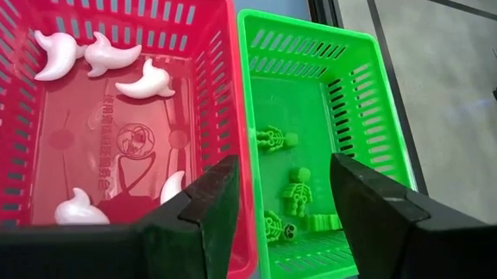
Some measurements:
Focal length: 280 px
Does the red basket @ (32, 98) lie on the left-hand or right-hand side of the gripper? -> Left
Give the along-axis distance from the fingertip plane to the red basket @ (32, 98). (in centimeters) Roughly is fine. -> 5 centimeters
